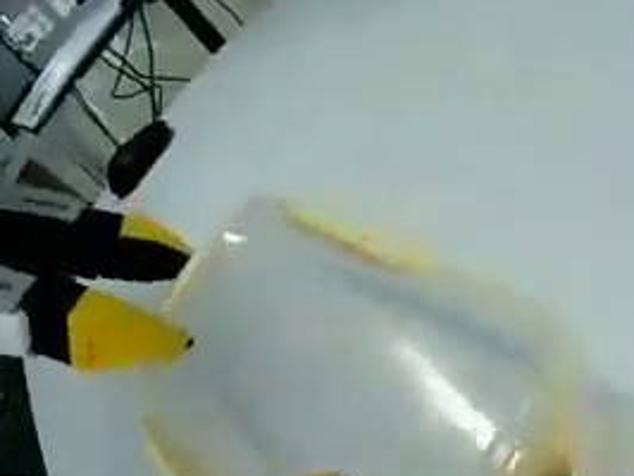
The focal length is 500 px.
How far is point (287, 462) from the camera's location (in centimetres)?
22.6

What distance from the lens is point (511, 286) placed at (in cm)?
21.0

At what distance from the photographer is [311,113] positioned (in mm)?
396

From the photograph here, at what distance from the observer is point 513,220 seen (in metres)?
0.227

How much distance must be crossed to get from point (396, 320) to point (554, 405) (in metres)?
0.086

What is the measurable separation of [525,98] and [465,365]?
0.529 ft

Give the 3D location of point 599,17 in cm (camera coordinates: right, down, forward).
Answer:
(17.5, -14.7, 26.4)

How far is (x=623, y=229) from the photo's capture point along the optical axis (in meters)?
0.188

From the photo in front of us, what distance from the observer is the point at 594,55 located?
0.250 meters

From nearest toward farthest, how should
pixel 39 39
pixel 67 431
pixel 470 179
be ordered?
pixel 470 179, pixel 67 431, pixel 39 39

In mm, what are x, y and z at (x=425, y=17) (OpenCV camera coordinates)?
(83, -184, 382)

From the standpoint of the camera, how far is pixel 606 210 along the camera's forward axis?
198mm

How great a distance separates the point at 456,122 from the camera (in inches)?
11.37

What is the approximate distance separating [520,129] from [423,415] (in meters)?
0.162

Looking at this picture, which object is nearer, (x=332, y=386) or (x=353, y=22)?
(x=332, y=386)

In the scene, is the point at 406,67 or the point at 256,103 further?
the point at 256,103

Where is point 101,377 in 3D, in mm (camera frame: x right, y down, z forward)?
(-191, 115, 393)

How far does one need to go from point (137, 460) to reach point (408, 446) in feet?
0.703

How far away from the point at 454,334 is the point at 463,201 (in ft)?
0.250

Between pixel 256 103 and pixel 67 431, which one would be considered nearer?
pixel 67 431

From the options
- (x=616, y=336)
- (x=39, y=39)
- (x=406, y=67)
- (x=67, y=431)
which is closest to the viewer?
(x=616, y=336)

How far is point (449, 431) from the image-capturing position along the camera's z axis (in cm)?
18.7

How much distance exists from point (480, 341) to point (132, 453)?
258mm
